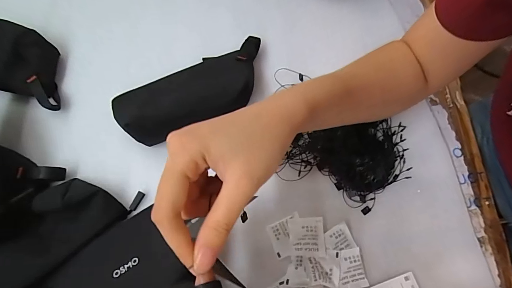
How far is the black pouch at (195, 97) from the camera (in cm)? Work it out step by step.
Endpoints: (112, 115), (259, 48)
Real size ~ 21.6 cm
Size in pixels = sqrt((259 - 112)**2 + (115 - 48)**2) = 162 px
Focal length ~ 280 px
Distance = focal length * real size / size in pixels = 280 * 21.6 / 162 = 37.3 cm
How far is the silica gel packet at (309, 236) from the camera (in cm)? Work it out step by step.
Endpoints: (306, 217), (306, 256)
Real size ~ 4.4 cm
Size in pixels = 256 - 217 = 39 px
Distance = focal length * real size / size in pixels = 280 * 4.4 / 39 = 31.6 cm
